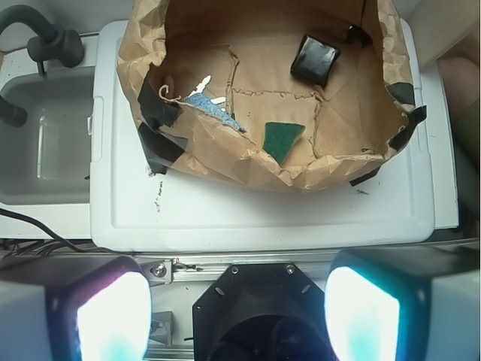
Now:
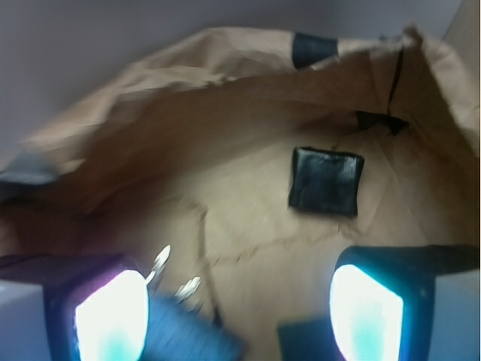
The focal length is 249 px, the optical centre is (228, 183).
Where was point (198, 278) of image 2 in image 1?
[225, 98]
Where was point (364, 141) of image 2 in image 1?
[346, 50]
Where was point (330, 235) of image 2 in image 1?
[307, 96]
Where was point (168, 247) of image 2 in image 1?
[209, 76]
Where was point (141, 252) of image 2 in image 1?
[191, 75]
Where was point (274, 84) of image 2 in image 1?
out of view
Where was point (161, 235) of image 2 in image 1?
[207, 68]
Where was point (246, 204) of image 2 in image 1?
[264, 65]
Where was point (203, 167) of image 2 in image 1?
[244, 34]
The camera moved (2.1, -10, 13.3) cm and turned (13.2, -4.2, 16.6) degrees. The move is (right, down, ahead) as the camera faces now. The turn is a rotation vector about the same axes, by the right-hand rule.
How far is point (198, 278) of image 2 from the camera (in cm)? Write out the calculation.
In image 1: (225, 98)
Lens distortion: small
Without the rotation = (225, 98) rotated by (-13.2, 4.2, -16.6) degrees = (228, 159)
Shift in y = 159 − 278 = -119 px
Pixels from centre = 159 − 183 = -24 px
Depth = (focal length × move down − pixels from centre × move ahead) ÷ shift = (249 × (-10) − (-24) × 13.3) ÷ (-119) = (-2490 − (-319.2)) ÷ (-119) = -2170.8 ÷ (-119) = 18.2 cm
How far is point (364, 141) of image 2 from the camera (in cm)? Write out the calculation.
In image 1: (346, 50)
Lens distortion: too large to triangulate
Depth ≈ 18.6 cm
